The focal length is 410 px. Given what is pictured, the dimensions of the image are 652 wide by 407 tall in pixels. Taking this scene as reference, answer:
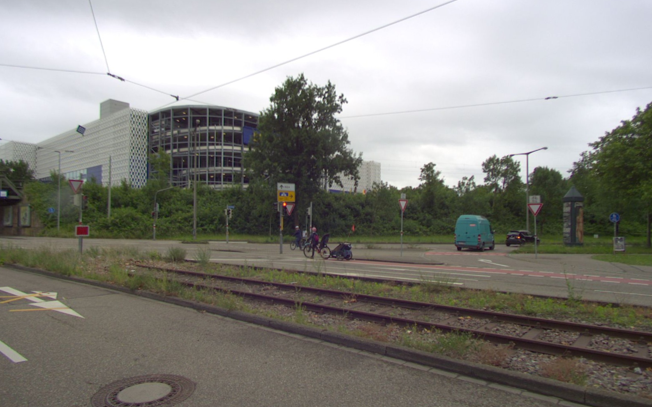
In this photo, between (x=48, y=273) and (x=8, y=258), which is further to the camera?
(x=8, y=258)

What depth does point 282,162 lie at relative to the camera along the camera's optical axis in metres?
52.8

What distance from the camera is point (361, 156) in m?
58.3

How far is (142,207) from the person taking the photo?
5310cm

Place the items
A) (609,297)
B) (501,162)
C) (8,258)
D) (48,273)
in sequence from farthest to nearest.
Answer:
(501,162)
(8,258)
(48,273)
(609,297)

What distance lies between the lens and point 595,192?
76434 mm

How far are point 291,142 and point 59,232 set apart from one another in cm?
3201

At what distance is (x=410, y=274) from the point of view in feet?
47.4

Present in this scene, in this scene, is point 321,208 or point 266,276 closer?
point 266,276

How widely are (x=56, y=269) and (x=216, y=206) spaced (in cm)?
4781

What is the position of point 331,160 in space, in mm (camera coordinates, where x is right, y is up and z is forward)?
(701, 5786, 57597)

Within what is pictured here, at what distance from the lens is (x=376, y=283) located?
434 inches

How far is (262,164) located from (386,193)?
16446 mm

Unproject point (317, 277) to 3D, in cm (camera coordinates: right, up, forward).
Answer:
(-26, -215, 1222)

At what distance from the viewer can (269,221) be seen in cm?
5745

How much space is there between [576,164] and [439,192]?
30894mm

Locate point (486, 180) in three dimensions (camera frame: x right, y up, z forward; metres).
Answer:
(27.53, 3.76, 72.01)

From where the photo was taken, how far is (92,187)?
5569cm

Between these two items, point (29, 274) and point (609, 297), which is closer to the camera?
point (609, 297)

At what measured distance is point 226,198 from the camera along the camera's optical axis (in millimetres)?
61081

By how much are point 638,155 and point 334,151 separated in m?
30.6

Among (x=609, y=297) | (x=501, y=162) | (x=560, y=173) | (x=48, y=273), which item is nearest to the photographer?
(x=609, y=297)

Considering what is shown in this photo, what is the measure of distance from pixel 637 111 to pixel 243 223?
43856 millimetres
